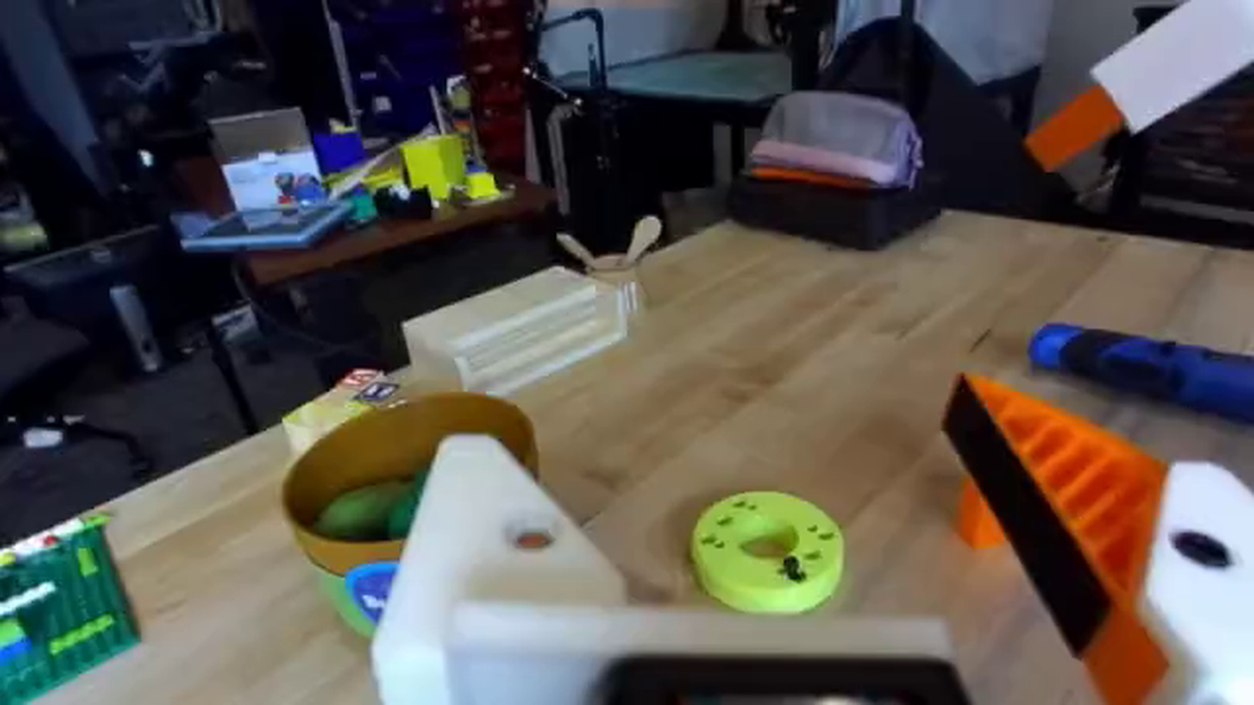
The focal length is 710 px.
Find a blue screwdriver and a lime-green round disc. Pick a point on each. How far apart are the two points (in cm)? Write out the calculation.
Blue screwdriver: at (1190, 375), depth ≈ 51.4 cm
Lime-green round disc: at (759, 529), depth ≈ 44.7 cm
Gap in the image plane ≈ 33.8 cm
Depth gap = 51.4 − 44.7 = 6.7 cm
Distance = √(gap in the image plane² + depth gap²) = √(33.8² + 6.7²) = 34.5 cm
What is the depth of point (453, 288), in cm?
307.7
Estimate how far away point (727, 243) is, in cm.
93.8
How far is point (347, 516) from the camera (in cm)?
39.0
